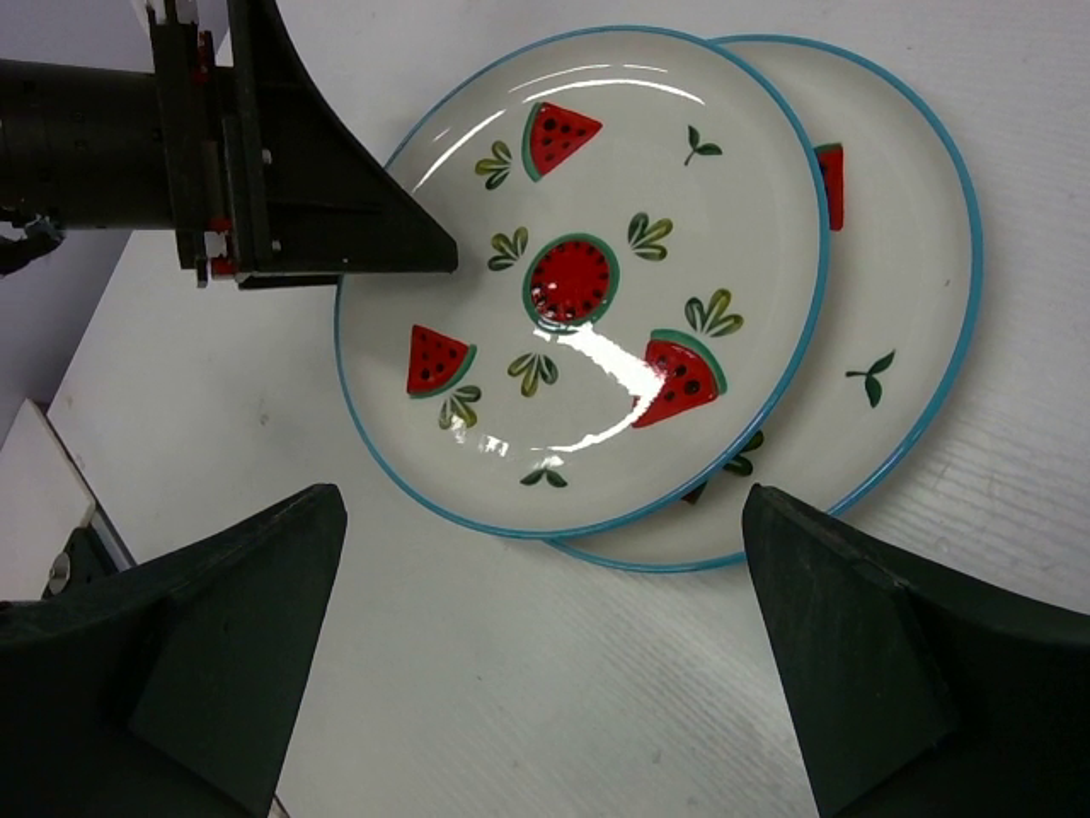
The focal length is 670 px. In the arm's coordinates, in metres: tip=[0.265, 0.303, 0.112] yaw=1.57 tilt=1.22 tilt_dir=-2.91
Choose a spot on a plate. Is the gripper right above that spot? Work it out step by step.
Plate: at (622, 183)
Where the gripper would land: (701, 539)
Offset right in the picture ≈ -0.015 m
Offset up in the picture ≈ 0.139 m
Picture right, in the arm's axes = (cos(yaw), sin(yaw)) = (cos(1.57), sin(1.57)) = (0.001, 1.000)
Picture up, in the arm's axes = (-sin(yaw), cos(yaw)) = (-1.000, 0.001)
Move = offset right × picture right + offset up × picture up = -0.015 × (0.001, 1.000) + 0.139 × (-1.000, 0.001) = (-0.139, -0.015) m
New position = tip + move = (0.265, 0.303) + (-0.139, -0.015) = (0.126, 0.288) m
Distance to move = √((-0.139)² + (-0.015)²) = 0.140 m
Lined up (within 0.02 m)? 0.140 ≥ 0.02, so no
